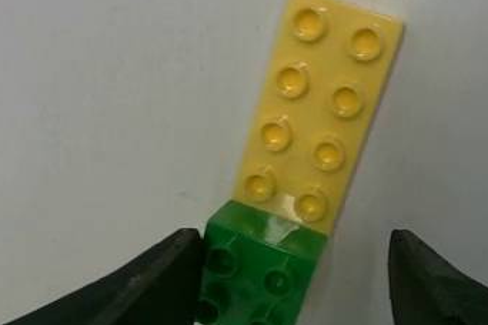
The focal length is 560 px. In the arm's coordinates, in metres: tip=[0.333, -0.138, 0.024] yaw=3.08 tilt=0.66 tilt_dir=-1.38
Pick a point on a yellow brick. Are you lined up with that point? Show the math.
Yellow brick: pixel (334, 49)
Going straight down, the gripper lands at: (292, 242)
Gap right in the image ≈ 0.008 m
Gap up in the image ≈ 0.050 m
Image right, in the arm's axes = (cos(yaw), sin(yaw)) = (cos(3.08), sin(3.08)) = (-0.998, 0.062)
Image up, in the arm's axes = (-sin(yaw), cos(yaw)) = (-0.062, -0.998)
Move = gap right × image right + gap up × image up = 0.008 × (-0.998, 0.062) + 0.050 × (-0.062, -0.998) = (-0.011, -0.049) m
Target = tip + move = (0.333, -0.138) + (-0.011, -0.049) = (0.322, -0.187) m
Length of the move = √((-0.011)² + (-0.049)²) = 0.050 m
Lined up (within 0.02 m)? 0.050 ≥ 0.02, so no
